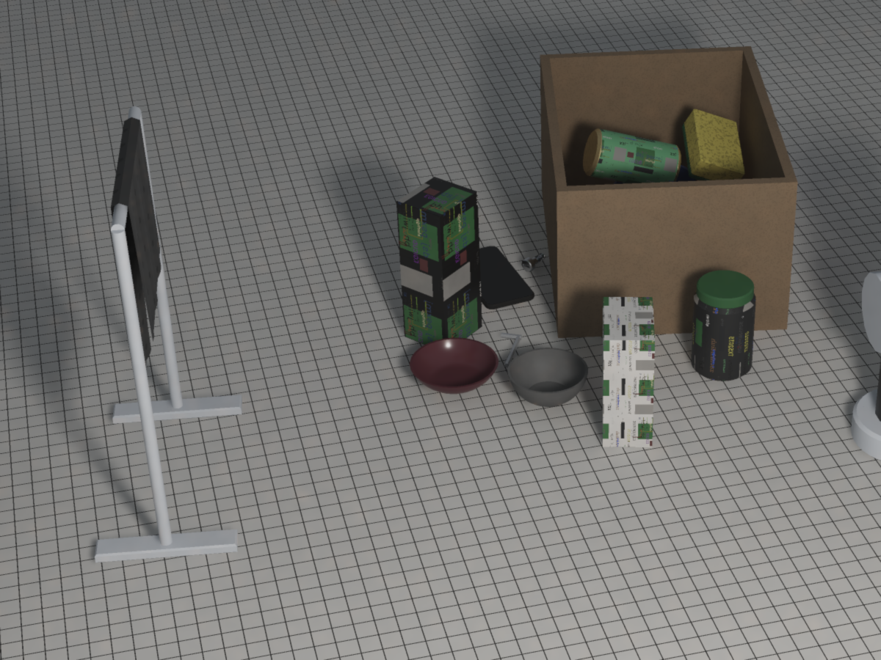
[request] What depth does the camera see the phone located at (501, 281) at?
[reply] Approx. 2.59m.
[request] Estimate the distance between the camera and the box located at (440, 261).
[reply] Approx. 2.39m.
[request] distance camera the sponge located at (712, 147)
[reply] Approx. 2.61m.
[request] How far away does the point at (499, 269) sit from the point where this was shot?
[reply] Approx. 2.62m.
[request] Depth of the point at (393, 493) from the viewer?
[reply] Approx. 2.22m.
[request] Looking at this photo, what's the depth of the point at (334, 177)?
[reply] Approx. 2.88m.
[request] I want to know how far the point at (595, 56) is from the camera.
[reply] Approx. 2.68m.
